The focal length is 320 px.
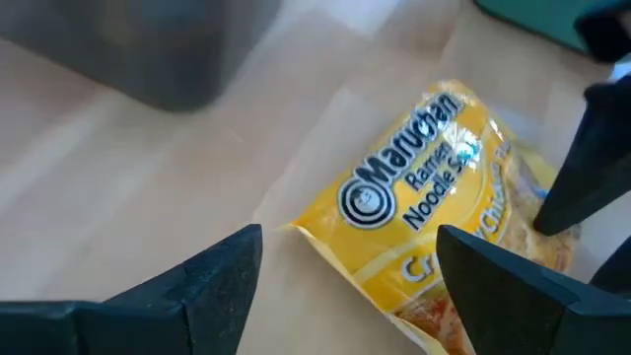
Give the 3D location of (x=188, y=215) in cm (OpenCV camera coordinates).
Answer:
(-5.9, 1.6, 14.4)

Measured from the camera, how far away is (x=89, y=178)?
13.7 centimetres

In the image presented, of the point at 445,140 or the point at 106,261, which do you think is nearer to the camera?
the point at 106,261

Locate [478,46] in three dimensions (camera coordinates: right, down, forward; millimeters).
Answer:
(128, -107, 253)

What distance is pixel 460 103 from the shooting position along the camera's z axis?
0.169 m

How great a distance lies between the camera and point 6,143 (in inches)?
5.26

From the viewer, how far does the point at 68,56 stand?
144 mm

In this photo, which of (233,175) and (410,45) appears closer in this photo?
(233,175)

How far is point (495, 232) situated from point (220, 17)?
152 mm

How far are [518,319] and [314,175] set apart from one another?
0.116m

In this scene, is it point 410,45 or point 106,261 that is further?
point 410,45

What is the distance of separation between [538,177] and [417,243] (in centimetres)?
9.2

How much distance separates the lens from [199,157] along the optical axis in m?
0.155

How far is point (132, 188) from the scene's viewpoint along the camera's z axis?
0.463ft

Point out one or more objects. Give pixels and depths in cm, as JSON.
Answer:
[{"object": "grey bin", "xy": [148, 44], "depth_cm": 12.1}, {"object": "yellow packet", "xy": [433, 206], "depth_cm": 14.0}]

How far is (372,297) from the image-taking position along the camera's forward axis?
0.124 m

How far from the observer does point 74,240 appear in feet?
0.419

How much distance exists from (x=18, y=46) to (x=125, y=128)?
6.4 cm
